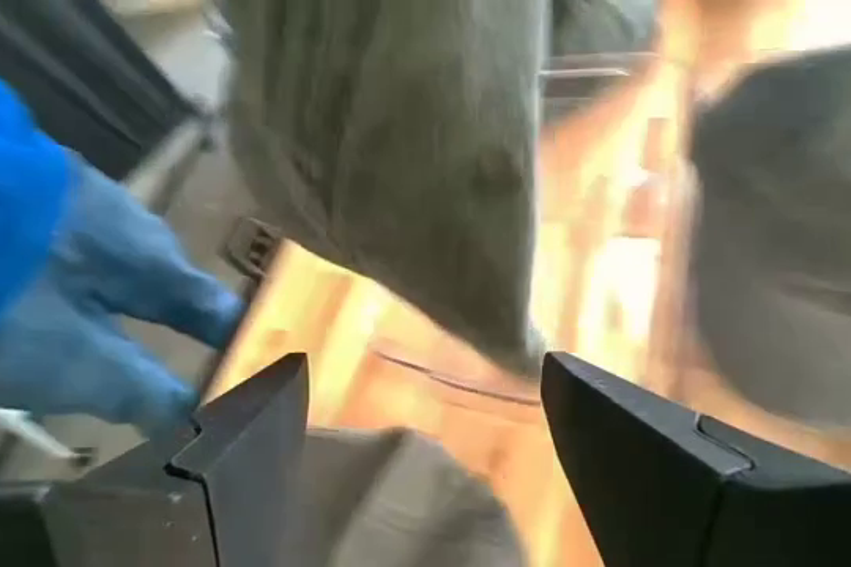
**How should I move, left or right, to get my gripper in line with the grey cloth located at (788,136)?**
right

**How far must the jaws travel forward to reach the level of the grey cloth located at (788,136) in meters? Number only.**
0.142

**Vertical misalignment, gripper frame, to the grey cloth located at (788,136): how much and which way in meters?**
up 0.038

